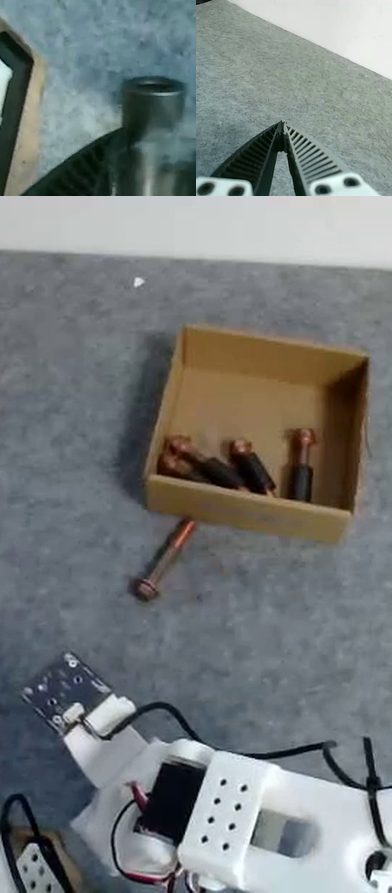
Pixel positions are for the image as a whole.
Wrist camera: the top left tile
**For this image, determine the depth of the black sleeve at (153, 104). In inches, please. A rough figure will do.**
4 in

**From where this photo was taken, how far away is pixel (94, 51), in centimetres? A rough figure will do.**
13 cm

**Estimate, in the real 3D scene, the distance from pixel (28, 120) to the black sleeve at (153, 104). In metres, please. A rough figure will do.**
0.05 m

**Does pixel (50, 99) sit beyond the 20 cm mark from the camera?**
no

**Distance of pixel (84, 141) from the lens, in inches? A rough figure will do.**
6 in

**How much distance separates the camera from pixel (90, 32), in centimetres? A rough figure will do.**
13 cm

